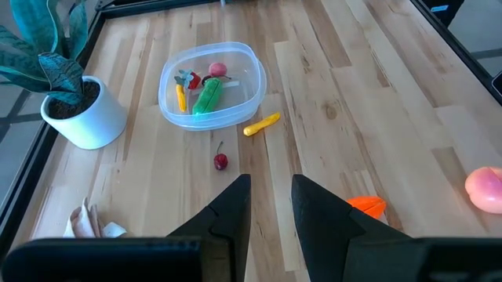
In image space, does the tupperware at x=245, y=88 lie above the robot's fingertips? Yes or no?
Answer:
Yes
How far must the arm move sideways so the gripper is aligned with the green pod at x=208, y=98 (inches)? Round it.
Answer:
Left by 3 in
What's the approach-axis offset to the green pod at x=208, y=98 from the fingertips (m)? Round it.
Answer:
Roughly 0.33 m
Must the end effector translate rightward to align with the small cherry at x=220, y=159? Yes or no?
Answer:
No
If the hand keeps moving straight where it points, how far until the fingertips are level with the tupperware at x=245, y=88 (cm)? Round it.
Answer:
Roughly 37 cm
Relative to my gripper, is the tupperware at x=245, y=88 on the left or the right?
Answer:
Left
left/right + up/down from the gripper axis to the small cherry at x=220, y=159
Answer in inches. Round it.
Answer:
Left by 2 in, down by 4 in
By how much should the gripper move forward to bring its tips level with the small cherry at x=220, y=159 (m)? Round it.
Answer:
Roughly 0.24 m
